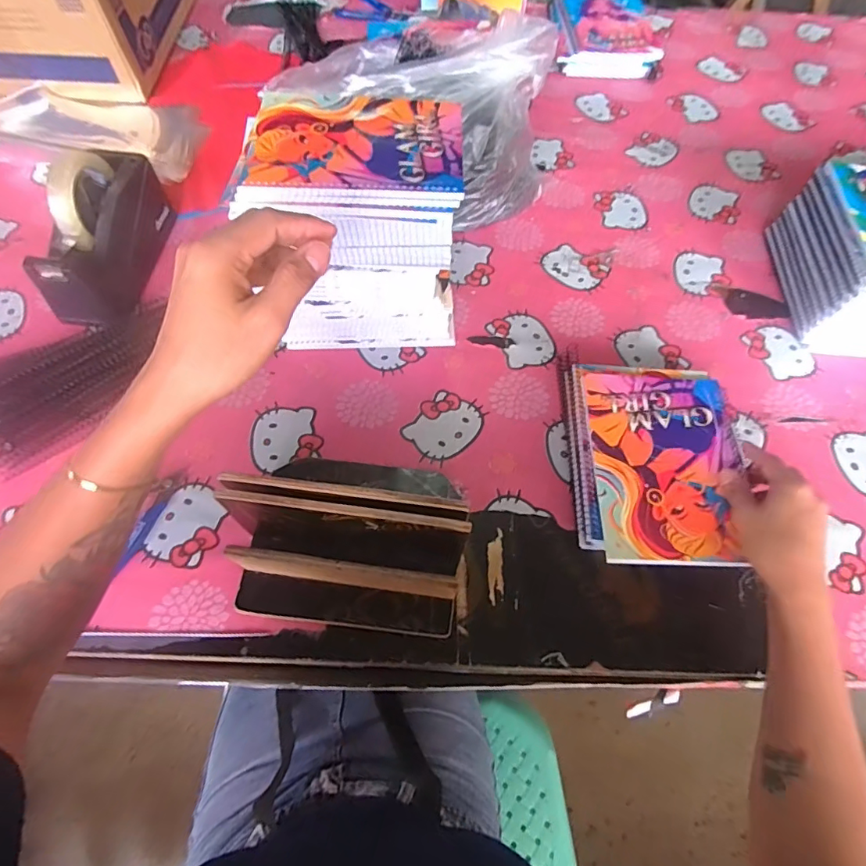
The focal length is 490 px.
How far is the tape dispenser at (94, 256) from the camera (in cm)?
56.8
